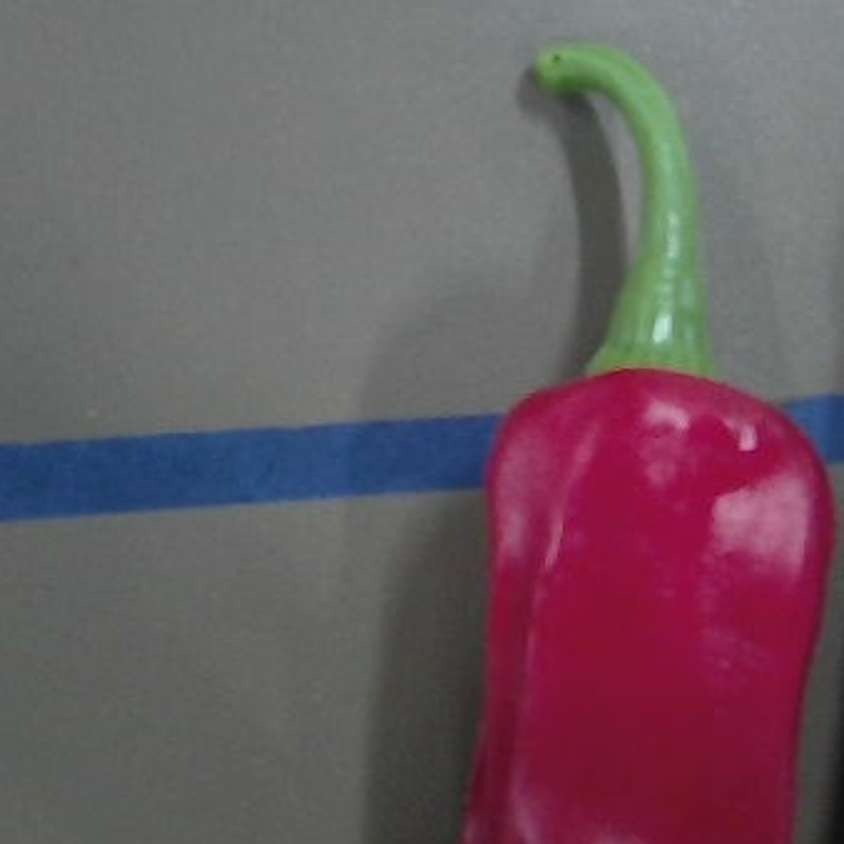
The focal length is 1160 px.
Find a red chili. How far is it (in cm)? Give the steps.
Pixel: (661, 519)
Edge pixels: (488, 497), (833, 531)
Size in the image = √((833 − 488)² + (531 − 497)²) = 347 px
Physical size ≈ 4.0 cm
Distance from the camera = focal length × physical size ÷ size in the image = 1160 × 4.0 ÷ 347 = 13.4 cm
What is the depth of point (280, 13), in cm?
15.8
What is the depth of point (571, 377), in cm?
16.2
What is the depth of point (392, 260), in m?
0.159
